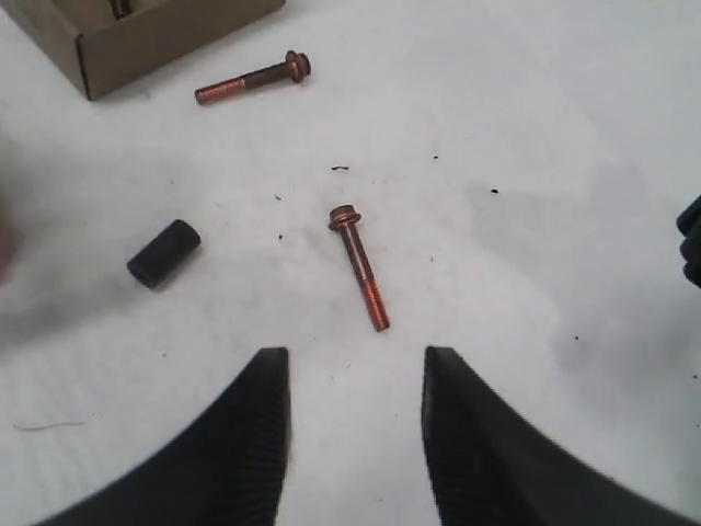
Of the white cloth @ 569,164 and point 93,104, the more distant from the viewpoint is the white cloth @ 569,164.
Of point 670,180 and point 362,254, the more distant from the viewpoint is point 670,180.
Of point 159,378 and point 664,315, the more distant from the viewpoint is point 664,315.
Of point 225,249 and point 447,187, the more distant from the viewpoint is point 447,187.
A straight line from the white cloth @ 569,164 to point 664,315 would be 4.6 in long.
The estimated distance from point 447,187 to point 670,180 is 7.6 in.
